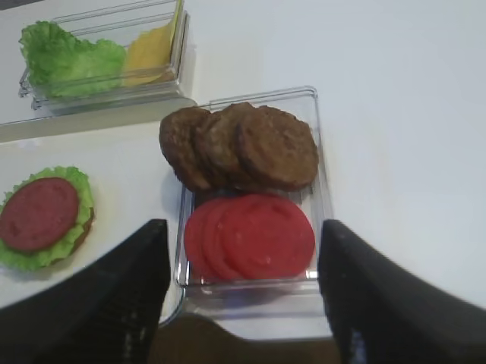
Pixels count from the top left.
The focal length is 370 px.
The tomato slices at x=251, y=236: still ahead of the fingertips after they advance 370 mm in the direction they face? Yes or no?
no

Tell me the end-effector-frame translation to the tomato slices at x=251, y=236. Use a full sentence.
In the gripper's frame, the offset from the fingertips to the tomato slices at x=251, y=236 is 7 mm to the right, 102 mm down and 170 mm forward.

